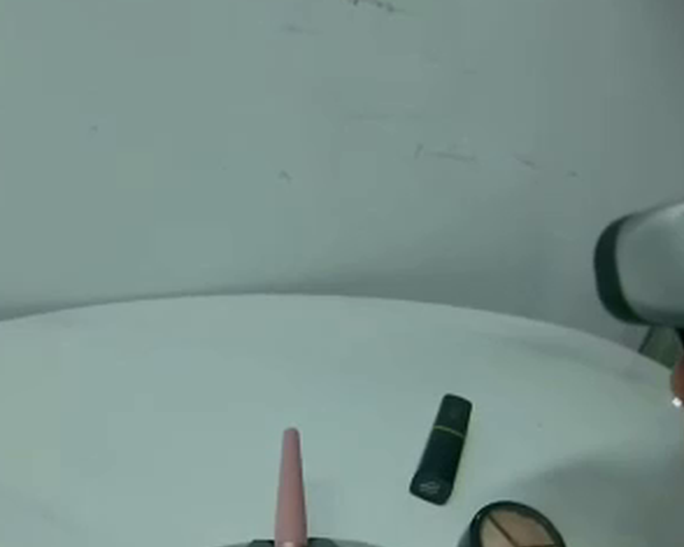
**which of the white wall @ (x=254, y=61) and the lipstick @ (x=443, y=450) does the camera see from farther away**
The white wall.

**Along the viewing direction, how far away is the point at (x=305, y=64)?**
34.6 cm.

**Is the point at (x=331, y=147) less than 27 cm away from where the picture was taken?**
No.

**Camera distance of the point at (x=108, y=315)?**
31.1 cm.

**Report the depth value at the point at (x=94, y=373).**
22.8 cm.

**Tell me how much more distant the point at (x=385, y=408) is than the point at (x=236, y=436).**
4.4 cm.

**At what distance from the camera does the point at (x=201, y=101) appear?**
32.0 cm.

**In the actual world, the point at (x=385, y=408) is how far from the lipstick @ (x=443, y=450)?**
6.7 cm.

